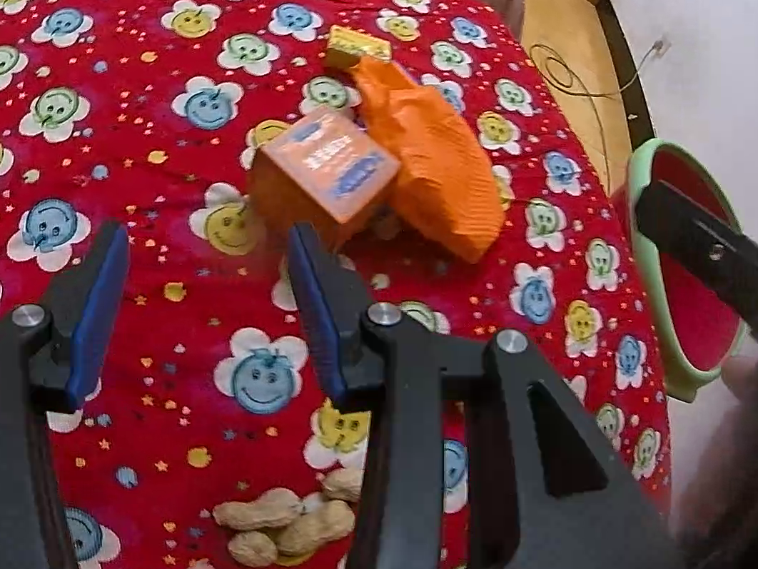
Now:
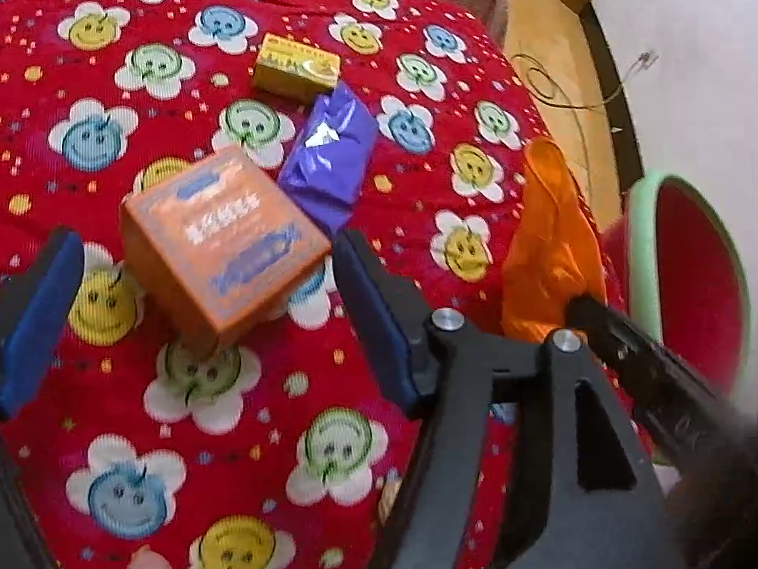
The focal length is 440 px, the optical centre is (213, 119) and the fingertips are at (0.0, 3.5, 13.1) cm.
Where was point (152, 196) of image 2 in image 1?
[277, 141]
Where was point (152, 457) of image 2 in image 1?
[281, 341]
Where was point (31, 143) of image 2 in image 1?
[158, 110]
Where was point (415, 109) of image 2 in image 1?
[448, 84]
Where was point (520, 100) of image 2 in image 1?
[532, 78]
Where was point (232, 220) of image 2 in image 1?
[335, 152]
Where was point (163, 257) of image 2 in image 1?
[294, 180]
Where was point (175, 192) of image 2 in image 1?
[293, 137]
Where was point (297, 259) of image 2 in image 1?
[383, 174]
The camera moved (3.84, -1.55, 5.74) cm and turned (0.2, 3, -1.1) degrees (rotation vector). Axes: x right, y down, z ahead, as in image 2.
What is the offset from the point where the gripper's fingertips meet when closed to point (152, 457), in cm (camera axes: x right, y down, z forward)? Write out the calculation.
Match in image 1: (281, 341)
Lens distortion: too large to triangulate
Depth ≈ 11.2 cm
Right of the camera ≈ -2.0 cm
Down from the camera ≈ 11.1 cm
Offset = (right, down, depth) − fingertips = (-2.0, 11.1, 11.2) − (0.0, 3.5, 13.1) = (-2.0, 7.6, -1.9) cm
Would closing now pinch that exact spot? no
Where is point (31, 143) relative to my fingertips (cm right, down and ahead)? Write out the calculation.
Match in image 1: (158, 110)
Lens distortion: too large to triangulate
Depth ≈ 18.5 cm
Right of the camera ≈ -8.1 cm
Down from the camera ≈ 1.1 cm
Offset = (right, down, depth) − fingertips = (-8.1, 1.1, 18.5) − (0.0, 3.5, 13.1) = (-8.1, -2.4, 5.4) cm
Would closing now pinch that exact spot? no
